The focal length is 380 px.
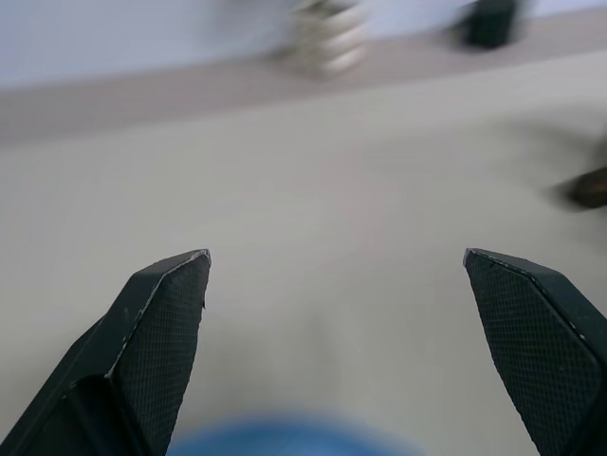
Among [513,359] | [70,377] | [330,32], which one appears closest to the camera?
[70,377]

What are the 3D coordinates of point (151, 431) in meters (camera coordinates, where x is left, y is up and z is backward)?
(0.027, -0.036, -0.066)

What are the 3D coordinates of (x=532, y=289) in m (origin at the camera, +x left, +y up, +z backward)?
(-0.045, -0.012, -0.073)

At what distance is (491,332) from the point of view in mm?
89

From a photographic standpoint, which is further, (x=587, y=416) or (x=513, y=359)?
(x=513, y=359)

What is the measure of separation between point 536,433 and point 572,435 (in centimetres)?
1.0

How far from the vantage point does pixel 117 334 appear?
0.06 metres

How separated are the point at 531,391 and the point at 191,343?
2.90 inches

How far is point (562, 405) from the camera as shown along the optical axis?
0.06m

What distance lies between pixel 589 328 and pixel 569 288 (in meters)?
0.01

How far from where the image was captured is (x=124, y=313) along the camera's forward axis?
2.55 inches

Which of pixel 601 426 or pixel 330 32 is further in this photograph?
pixel 330 32

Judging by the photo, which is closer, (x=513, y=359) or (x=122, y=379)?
(x=122, y=379)

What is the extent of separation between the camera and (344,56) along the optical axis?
51.5cm

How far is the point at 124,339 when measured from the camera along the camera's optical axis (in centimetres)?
6.1

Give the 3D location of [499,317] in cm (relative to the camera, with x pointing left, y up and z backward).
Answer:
(-4.5, -2.0, -8.5)

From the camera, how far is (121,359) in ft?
0.19

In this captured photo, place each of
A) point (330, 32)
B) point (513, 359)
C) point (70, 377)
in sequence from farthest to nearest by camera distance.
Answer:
point (330, 32) > point (513, 359) > point (70, 377)

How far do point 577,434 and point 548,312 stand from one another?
20 mm

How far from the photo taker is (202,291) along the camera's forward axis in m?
0.10

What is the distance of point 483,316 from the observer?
0.09 m
